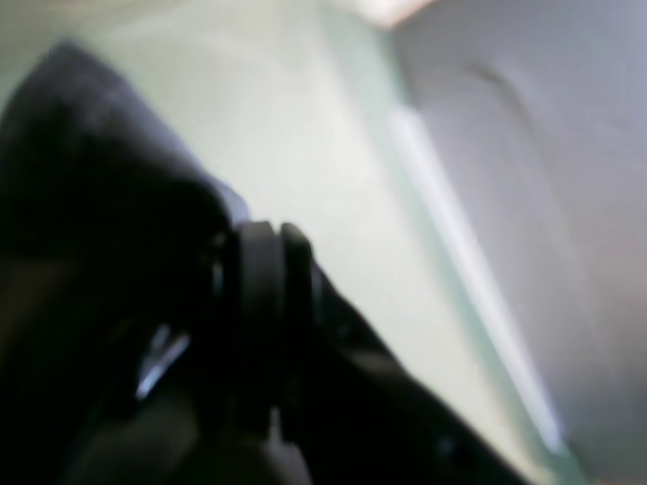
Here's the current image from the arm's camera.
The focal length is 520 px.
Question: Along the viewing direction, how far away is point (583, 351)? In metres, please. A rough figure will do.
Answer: 0.75 metres.

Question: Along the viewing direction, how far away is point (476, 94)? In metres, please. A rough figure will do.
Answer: 0.65 metres.

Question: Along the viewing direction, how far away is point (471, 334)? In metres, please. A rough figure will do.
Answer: 0.64 metres.

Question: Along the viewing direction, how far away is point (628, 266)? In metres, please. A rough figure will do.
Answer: 0.67 metres.

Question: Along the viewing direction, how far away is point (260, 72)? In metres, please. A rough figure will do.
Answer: 0.47 metres.

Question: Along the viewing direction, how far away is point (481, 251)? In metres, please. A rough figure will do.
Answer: 0.73 metres.

